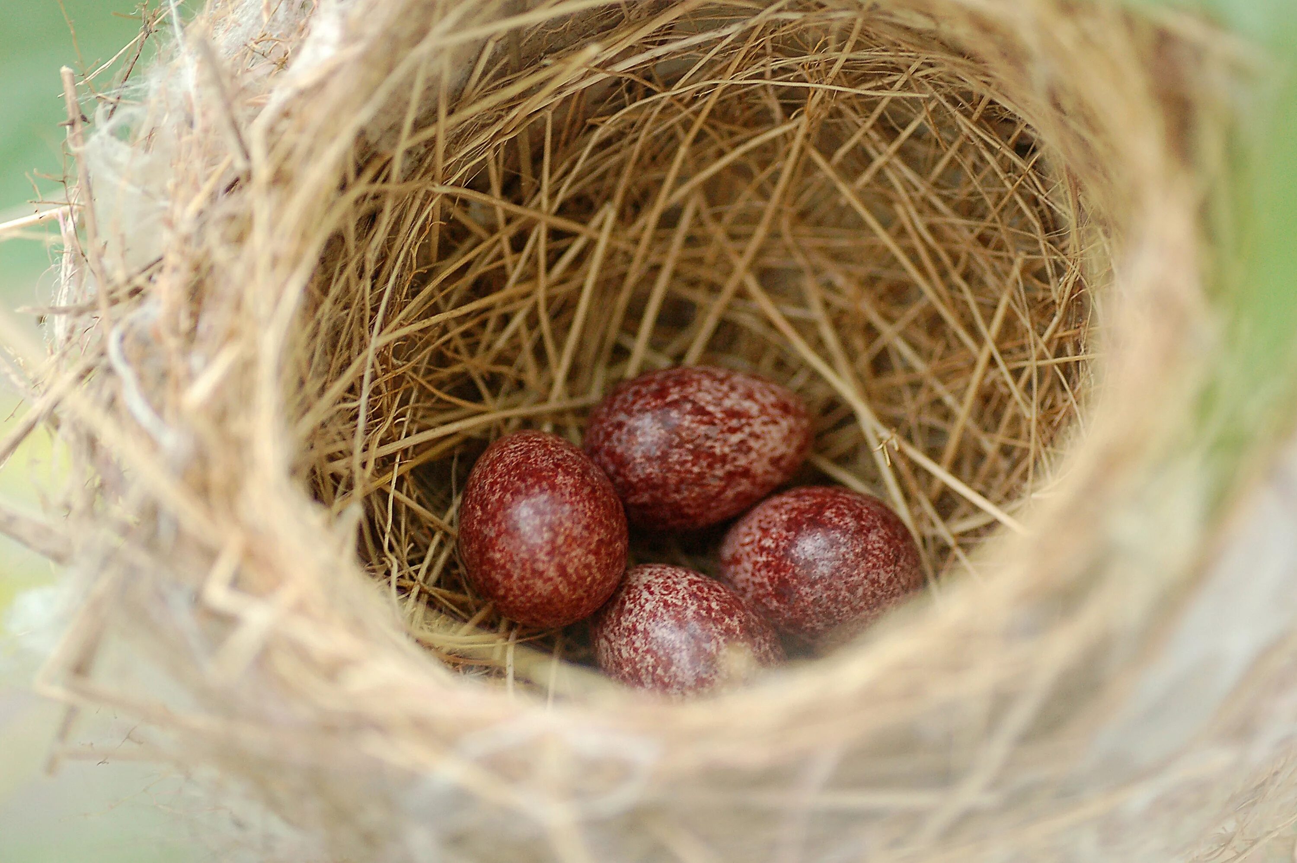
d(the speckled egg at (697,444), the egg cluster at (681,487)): 0.3 centimetres.
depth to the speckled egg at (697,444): 8.9 centimetres.
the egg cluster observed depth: 9.0 centimetres.
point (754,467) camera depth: 9.0 centimetres.
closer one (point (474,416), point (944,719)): Point (944,719).
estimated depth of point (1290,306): 5.9 centimetres.
